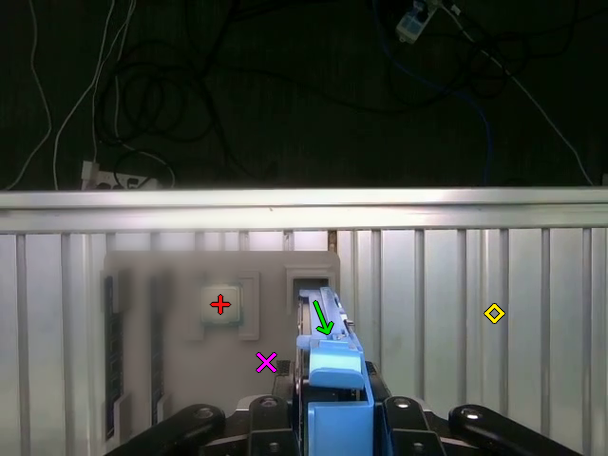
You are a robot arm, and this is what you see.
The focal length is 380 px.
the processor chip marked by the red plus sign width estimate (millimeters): 35
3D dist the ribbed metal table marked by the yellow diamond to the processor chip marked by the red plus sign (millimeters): 250
